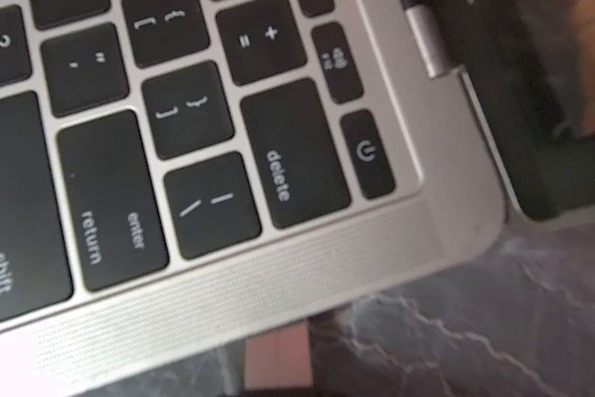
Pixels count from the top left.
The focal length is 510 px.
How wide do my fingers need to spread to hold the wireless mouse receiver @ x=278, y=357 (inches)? 0.5 in.
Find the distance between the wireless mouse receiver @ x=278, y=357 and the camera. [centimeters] 9.3 cm.
